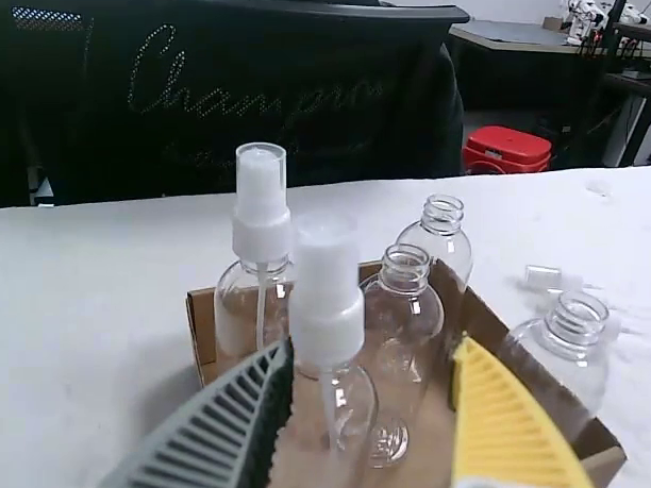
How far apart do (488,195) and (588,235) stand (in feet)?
0.381

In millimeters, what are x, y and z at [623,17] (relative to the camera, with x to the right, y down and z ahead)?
(1196, -908, 1924)

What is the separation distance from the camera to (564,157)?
2.255m

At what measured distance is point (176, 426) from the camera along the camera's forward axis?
0.091 meters

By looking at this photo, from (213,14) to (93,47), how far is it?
116 millimetres

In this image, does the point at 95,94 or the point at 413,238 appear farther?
the point at 95,94

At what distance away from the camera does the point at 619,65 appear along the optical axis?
77.78 inches

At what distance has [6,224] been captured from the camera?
0.422m

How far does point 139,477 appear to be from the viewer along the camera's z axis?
0.081 meters

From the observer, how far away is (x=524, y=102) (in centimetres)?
240.4

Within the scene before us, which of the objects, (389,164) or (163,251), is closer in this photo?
(163,251)

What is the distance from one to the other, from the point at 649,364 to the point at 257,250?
0.294m

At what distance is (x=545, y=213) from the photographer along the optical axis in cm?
52.6

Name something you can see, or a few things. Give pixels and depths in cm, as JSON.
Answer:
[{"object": "dark chair", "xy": [257, 89], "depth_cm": 51.9}]

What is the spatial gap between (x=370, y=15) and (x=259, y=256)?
0.369 meters

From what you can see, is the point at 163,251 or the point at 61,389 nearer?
the point at 61,389

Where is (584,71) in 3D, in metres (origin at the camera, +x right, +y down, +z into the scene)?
(1.139, -0.758, 2.122)

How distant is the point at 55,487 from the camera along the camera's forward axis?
0.760 feet
